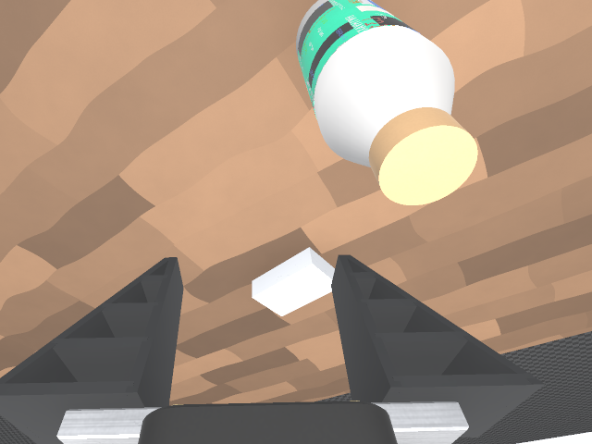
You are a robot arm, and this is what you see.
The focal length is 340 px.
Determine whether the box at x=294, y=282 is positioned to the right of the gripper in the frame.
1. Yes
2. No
1
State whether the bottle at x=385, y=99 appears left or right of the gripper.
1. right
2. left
1
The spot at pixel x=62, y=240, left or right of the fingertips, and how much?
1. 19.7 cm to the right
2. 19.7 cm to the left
2
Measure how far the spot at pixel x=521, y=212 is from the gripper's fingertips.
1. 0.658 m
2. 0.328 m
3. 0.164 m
2
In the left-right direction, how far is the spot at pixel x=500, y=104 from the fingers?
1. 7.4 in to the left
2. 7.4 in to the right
2
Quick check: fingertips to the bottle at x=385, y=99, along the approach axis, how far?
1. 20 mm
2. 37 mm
2
